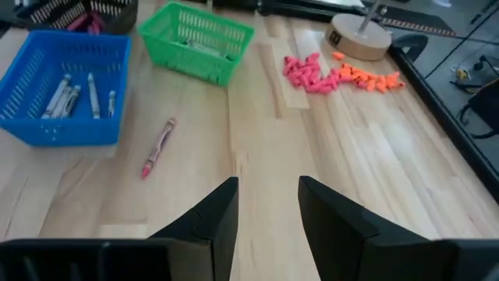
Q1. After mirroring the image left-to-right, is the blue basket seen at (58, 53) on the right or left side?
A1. right

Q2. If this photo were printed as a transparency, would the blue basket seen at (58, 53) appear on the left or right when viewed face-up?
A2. left

